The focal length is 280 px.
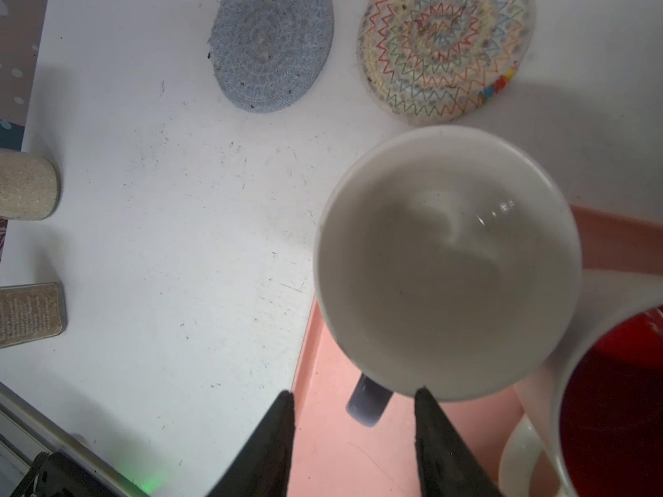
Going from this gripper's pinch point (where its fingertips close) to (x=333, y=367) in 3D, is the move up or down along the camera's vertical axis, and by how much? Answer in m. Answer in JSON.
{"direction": "down", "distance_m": 0.029}

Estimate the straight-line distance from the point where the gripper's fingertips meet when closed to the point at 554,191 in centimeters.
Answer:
9.1

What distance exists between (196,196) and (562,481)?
0.883 feet

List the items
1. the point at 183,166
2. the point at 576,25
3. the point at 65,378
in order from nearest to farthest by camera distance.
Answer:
the point at 576,25, the point at 183,166, the point at 65,378

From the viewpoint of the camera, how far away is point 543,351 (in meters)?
0.085

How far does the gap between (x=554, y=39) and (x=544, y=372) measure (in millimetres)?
173

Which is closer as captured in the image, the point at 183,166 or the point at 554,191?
the point at 554,191

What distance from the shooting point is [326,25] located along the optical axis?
0.647 ft

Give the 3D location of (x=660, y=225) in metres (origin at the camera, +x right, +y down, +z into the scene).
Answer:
(0.164, -0.010, 0.126)

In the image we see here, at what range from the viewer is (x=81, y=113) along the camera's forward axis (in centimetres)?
29.7

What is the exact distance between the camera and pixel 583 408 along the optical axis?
0.449ft

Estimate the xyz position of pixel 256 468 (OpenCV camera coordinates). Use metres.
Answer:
(-0.017, 0.047, 0.065)

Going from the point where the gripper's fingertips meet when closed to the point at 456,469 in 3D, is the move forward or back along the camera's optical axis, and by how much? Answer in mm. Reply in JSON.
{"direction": "back", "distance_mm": 35}

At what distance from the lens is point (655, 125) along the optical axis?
0.441 ft

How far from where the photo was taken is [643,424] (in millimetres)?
126

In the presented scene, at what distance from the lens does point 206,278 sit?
0.792ft

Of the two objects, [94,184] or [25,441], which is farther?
[25,441]

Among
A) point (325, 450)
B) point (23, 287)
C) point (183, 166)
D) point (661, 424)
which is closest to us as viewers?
point (661, 424)

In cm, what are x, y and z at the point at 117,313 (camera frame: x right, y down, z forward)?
(-19.8, 5.6, 27.9)

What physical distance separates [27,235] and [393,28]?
0.415 m

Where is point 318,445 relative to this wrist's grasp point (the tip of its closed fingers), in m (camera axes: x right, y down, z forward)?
(-0.017, 0.081, 0.107)

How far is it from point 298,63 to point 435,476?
0.758 ft

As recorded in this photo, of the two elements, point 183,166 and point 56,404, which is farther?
point 56,404

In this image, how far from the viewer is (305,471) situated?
0.206 metres

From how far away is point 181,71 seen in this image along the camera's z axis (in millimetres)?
250

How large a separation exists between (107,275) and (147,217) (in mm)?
71

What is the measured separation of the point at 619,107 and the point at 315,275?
186 mm
